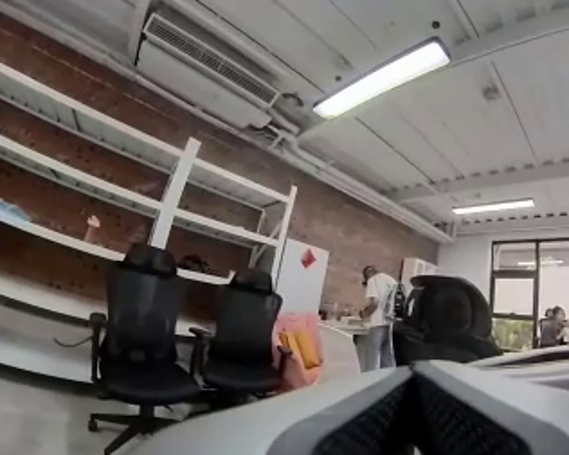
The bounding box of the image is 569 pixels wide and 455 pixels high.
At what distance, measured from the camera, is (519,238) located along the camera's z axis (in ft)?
10.770

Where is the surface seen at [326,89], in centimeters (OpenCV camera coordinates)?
(29.6, -119.6, 222.2)

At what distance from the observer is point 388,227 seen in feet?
12.285

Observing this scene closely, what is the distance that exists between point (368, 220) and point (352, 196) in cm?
41.2

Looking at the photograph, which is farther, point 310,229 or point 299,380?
point 310,229

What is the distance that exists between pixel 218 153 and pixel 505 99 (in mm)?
2548

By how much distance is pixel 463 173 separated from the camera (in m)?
2.683

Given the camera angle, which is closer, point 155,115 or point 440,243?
point 155,115

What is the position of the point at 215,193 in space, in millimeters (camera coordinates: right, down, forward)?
(-635, -306, 2614)

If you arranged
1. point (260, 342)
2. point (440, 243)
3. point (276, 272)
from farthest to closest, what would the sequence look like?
point (440, 243), point (276, 272), point (260, 342)

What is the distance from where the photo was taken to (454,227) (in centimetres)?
402.2

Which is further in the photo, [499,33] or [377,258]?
[377,258]

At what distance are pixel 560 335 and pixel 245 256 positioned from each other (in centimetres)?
388.4

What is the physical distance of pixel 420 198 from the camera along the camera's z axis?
3.278 metres

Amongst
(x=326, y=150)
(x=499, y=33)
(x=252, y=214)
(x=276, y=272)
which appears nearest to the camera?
(x=499, y=33)

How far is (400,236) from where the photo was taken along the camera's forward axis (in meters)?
3.876

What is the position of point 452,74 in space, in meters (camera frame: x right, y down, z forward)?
(0.978, -1.012, 1.358)

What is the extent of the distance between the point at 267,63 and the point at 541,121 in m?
2.299

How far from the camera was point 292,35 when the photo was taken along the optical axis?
1791 millimetres

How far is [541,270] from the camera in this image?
2.896 metres

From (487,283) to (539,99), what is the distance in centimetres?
325.4

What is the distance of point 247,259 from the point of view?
2631mm

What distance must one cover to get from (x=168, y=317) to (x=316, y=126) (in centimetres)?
192.7
